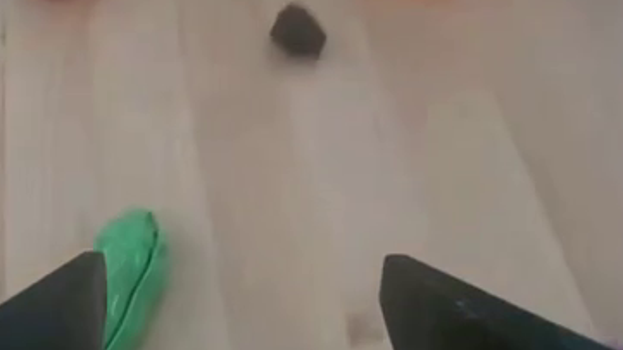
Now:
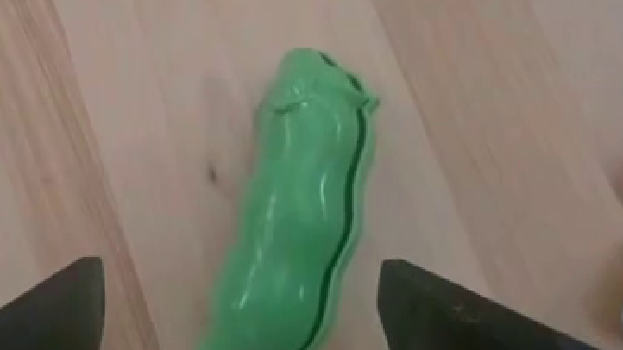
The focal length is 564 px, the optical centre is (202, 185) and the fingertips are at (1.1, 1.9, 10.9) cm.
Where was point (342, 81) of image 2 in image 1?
[145, 230]
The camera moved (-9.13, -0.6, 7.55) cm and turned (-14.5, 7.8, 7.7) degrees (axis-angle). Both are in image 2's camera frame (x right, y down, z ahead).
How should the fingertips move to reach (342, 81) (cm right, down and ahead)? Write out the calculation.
Match in image 1: (145, 230)
Lens distortion: small
Without the rotation = (145, 230) rotated by (14.5, -7.8, -7.7) degrees = (62, 99)
Shift in x = 62 - 342 = -280 px
Pixels from centre = 62 - 202 = -140 px
Depth = (focal length * move right - pixels from centre * move ahead) / shift = (564 * (-9.13) - (-140) * 7.55) / (-280) = (-5149.32 - (-1057)) / (-280) = -4092.32 / (-280) = 14.6 cm
Right of the camera = (x - centre x) * depth / focal length = (342 - 202) * 14.6 / 564 = 3.6 cm
Down from the camera = (y - centre y) * depth / focal length = (81 - 185) * 14.6 / 564 = -2.7 cm
From the fingertips = (right, down, depth) - fingertips = (3.6, -2.7, 14.6) - (1.1, 1.9, 10.9) = (2.5, -4.6, 3.7) cm
If I closed now, would that point be between the fingertips? no
